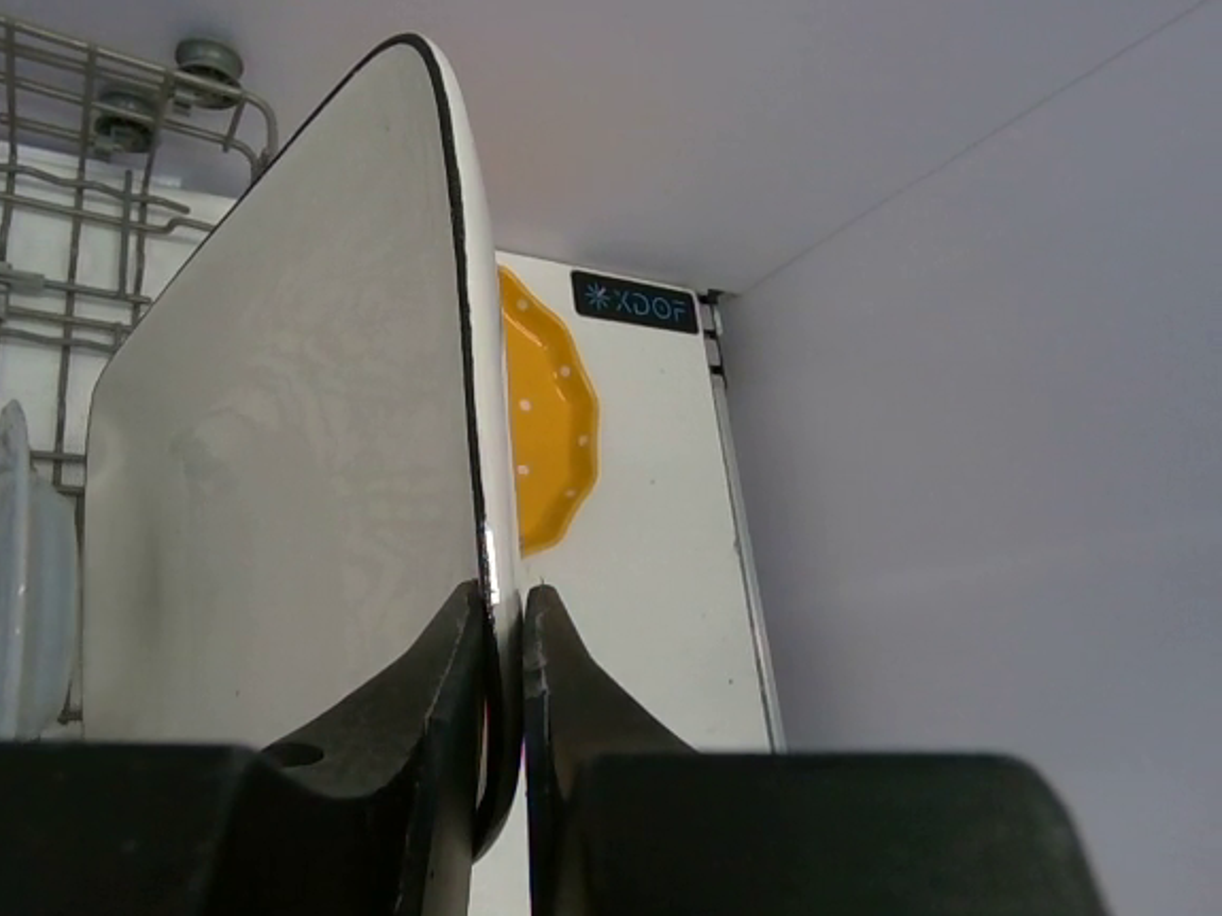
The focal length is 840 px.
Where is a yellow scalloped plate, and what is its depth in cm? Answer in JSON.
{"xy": [549, 423], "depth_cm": 51.5}
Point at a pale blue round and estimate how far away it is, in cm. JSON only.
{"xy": [18, 574], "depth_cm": 23.9}
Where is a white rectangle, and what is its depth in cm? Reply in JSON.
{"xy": [290, 479], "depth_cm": 20.1}
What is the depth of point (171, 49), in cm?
36.9
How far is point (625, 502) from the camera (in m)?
0.545
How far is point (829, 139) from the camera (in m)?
0.475
